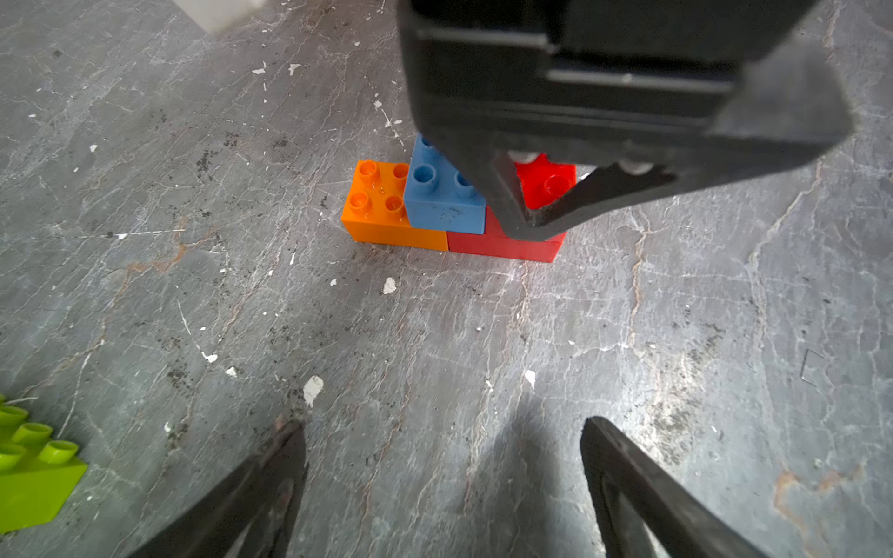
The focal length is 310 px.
Operator question: is the orange brick @ (x=381, y=214) to the gripper's left in this view?
Options: Yes | No
Yes

Identify whether the end effector should move up or down in the wrist image to point at the orange brick @ (x=381, y=214).
Options: up | down
up

gripper pushed 20 centimetres where it points... still short of the orange brick @ (x=381, y=214)?
Options: No | Yes
No

